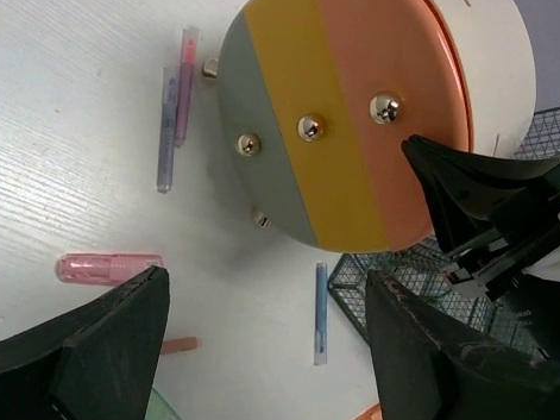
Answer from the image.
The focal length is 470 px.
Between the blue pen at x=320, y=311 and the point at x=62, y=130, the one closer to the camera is the point at x=62, y=130.
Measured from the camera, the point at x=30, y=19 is 365 millimeters away.
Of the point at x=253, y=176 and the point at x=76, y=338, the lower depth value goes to the point at x=76, y=338.
